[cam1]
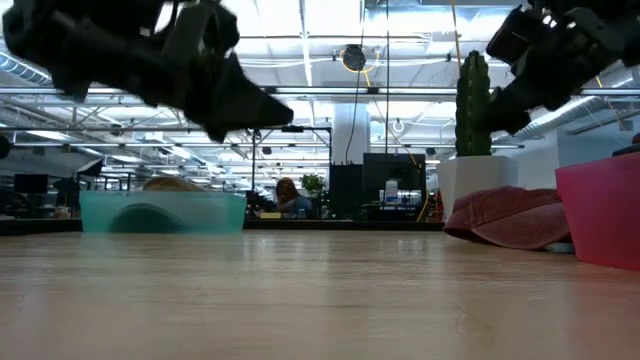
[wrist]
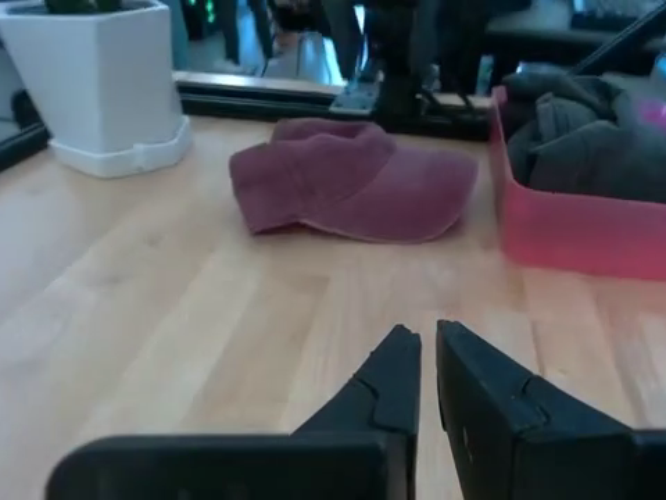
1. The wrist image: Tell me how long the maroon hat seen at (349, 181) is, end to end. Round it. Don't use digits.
Nineteen centimetres
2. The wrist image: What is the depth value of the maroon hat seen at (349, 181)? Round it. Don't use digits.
Thirty-six centimetres
